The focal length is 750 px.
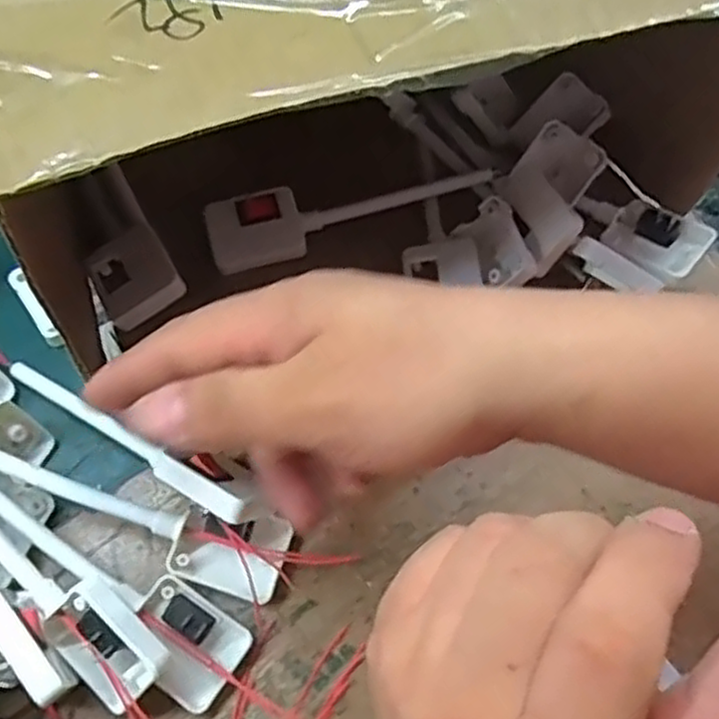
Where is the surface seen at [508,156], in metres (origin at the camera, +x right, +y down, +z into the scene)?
(0.084, -0.115, 0.425)

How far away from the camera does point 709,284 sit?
407mm

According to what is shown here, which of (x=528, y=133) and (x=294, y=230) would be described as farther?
(x=528, y=133)

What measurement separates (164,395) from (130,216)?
0.180m

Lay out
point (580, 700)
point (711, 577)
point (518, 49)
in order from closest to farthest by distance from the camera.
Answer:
point (580, 700) → point (518, 49) → point (711, 577)

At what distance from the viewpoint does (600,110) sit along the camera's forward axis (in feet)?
1.329

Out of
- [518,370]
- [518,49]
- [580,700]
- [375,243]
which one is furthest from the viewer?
[375,243]

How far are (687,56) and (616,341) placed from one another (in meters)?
0.193

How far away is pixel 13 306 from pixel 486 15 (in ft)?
0.910

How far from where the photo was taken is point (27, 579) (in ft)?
0.963

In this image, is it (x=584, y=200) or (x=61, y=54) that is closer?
(x=61, y=54)

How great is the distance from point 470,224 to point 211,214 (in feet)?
0.432

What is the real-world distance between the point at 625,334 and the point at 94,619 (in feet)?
0.715

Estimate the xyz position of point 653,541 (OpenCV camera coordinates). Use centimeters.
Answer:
(6.7, 4.2, 17.2)

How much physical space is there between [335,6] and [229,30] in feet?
0.117

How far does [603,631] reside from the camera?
157mm

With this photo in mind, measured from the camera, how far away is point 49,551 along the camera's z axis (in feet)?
1.013

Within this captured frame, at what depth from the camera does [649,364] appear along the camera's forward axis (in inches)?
8.54

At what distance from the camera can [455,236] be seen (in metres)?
0.385

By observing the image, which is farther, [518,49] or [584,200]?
[584,200]

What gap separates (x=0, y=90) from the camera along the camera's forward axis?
22.5 centimetres

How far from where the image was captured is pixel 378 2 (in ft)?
0.811

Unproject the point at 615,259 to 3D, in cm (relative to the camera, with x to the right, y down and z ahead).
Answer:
(12.4, -4.8, 36.2)
